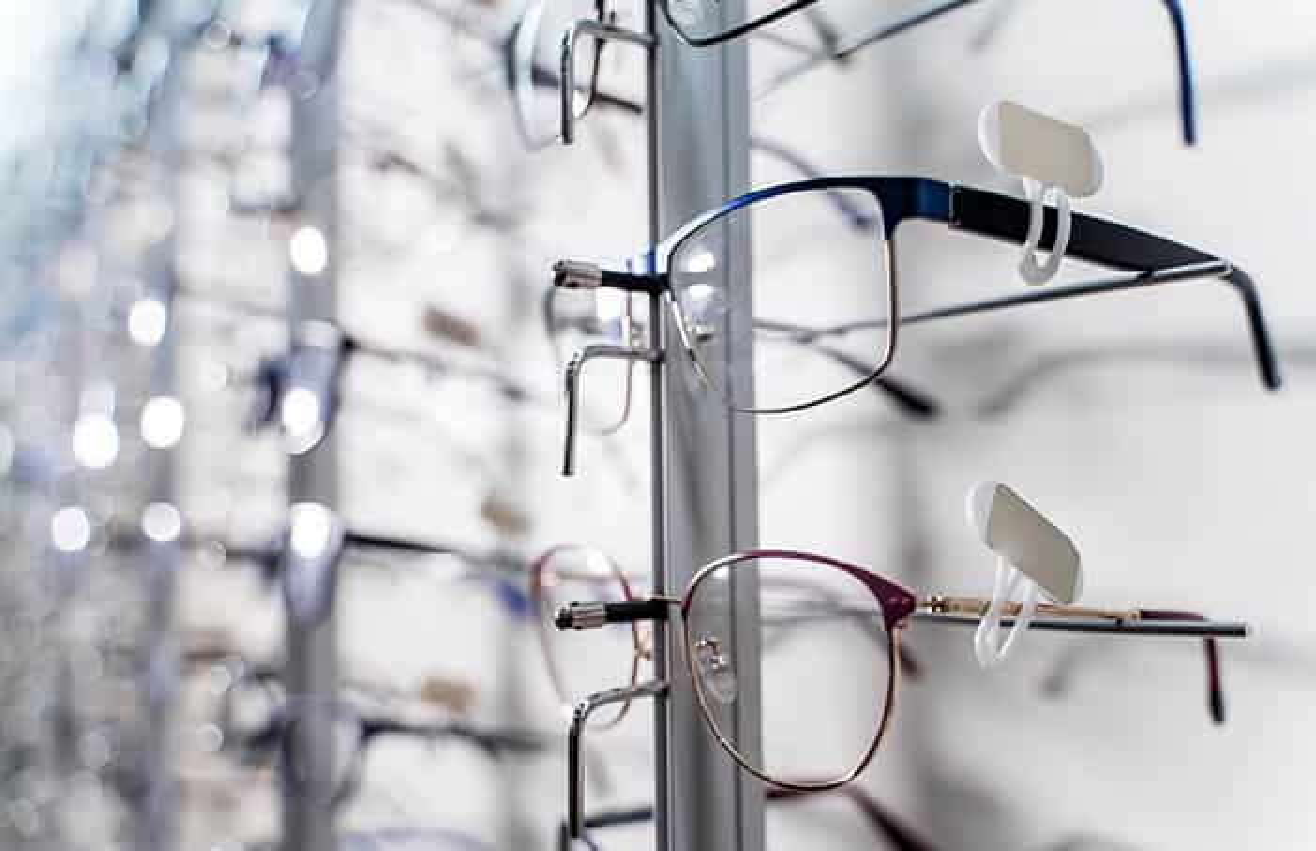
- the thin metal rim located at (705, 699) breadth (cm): 4.3
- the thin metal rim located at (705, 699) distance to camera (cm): 32.4
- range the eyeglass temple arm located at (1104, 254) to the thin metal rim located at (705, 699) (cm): 10.4
